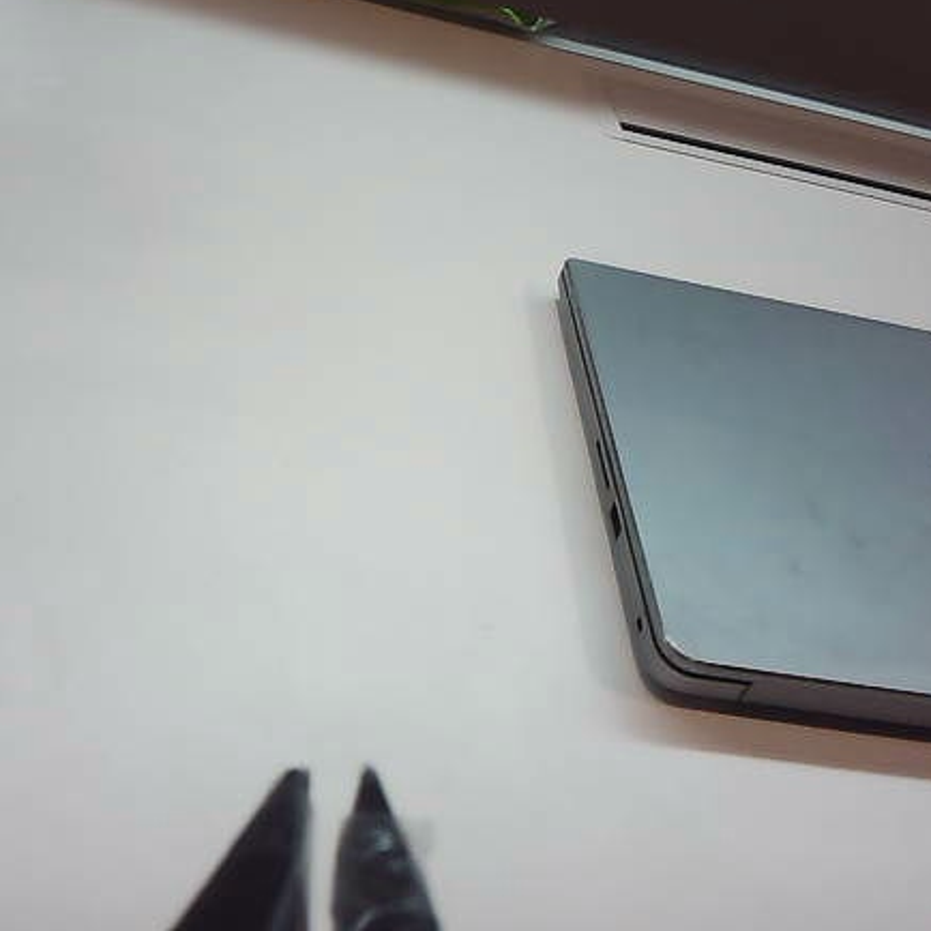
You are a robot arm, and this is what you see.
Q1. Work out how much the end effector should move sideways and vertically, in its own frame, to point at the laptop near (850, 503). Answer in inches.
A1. right 6.2 in, down 4.6 in

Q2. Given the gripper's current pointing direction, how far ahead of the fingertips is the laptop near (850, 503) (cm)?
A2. 22.8 cm

